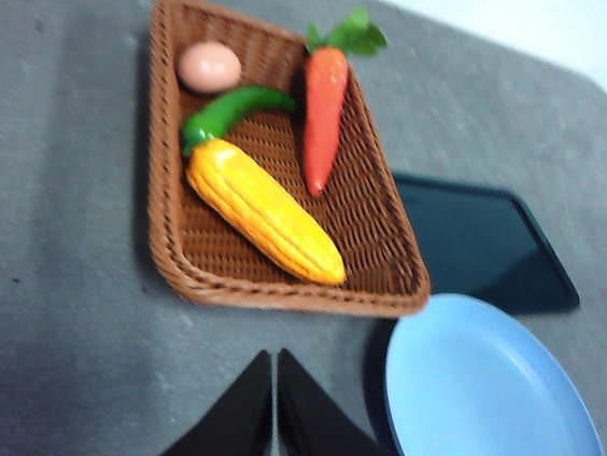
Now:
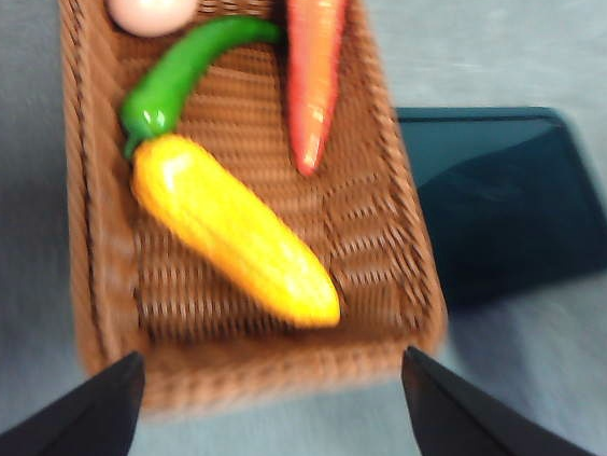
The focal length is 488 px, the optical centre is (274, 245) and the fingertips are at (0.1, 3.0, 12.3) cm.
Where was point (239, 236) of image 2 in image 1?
[269, 207]
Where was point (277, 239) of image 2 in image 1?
[298, 215]
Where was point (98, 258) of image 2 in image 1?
[171, 199]
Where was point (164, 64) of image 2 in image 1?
[216, 102]
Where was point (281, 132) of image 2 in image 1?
[296, 168]
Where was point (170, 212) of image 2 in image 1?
[217, 187]
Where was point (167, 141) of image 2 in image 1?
[219, 140]
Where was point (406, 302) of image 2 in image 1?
[397, 274]
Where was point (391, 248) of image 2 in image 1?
[383, 239]
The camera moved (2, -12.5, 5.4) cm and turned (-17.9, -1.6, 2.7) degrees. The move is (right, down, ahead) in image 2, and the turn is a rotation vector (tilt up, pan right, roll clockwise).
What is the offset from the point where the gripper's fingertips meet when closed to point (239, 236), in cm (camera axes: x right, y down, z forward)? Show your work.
Match in image 1: (269, 207)
Lens distortion: small
With the camera's turn undone = (269, 207) rotated by (17.9, 1.6, -2.7) degrees = (277, 44)
Disparity in y = 44 - 236 = -192 px
Pixels from centre = 44 - 245 = -201 px
Depth = (focal length * move down - pixels from centre * move ahead) / disparity = (488 * (-12.5) - (-201) * 5.4) / (-192) = (-6100 - (-1085.4)) / (-192) = -5014.6 / (-192) = 26.1 cm
Right of the camera = (x - centre x) * depth / focal length = (239 - 274) * 26.1 / 488 = -1.9 cm
Down from the camera = (y - centre y) * depth / focal length = (236 - 245) * 26.1 / 488 = -0.5 cm
Offset = (right, down, depth) - fingertips = (-1.9, -0.5, 26.1) - (0.1, 3.0, 12.3) = (-2.0, -3.5, 13.8) cm
Between the fingers? no
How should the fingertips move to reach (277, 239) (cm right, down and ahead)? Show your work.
Match in image 1: (298, 215)
Lens distortion: small
With the camera's turn undone = (298, 215) rotated by (17.9, 1.6, -2.7) degrees = (309, 52)
Disparity in y = 52 - 239 = -187 px
Pixels from centre = 52 - 245 = -193 px
Depth = (focal length * move down - pixels from centre * move ahead) / disparity = (488 * (-12.5) - (-193) * 5.4) / (-187) = (-6100 - (-1042.2)) / (-187) = -5057.8 / (-187) = 27.0 cm
Right of the camera = (x - centre x) * depth / focal length = (277 - 274) * 27.0 / 488 = 0.2 cm
Down from the camera = (y - centre y) * depth / focal length = (239 - 245) * 27.0 / 488 = -0.3 cm
Offset = (right, down, depth) - fingertips = (0.2, -0.3, 27.0) - (0.1, 3.0, 12.3) = (0.1, -3.3, 14.7) cm
Between the fingers? no
